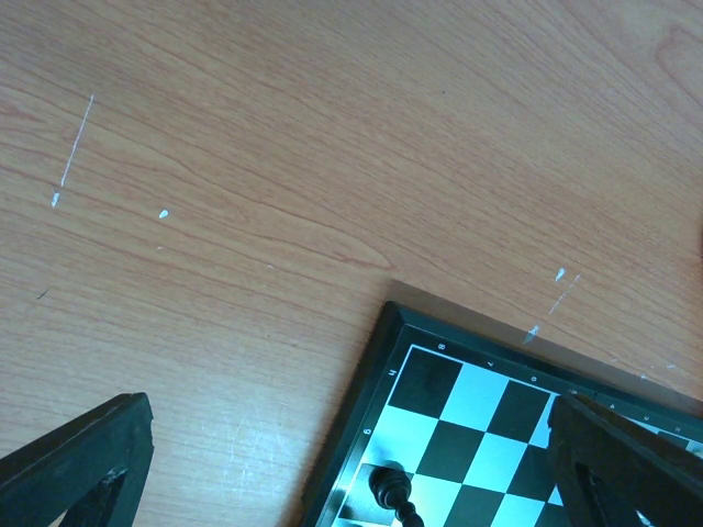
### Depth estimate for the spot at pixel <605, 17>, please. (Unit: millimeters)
224

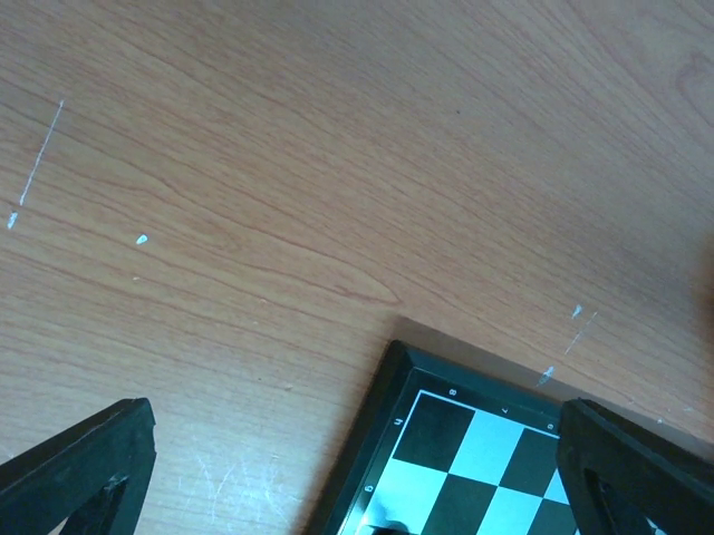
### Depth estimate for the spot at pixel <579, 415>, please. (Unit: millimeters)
86

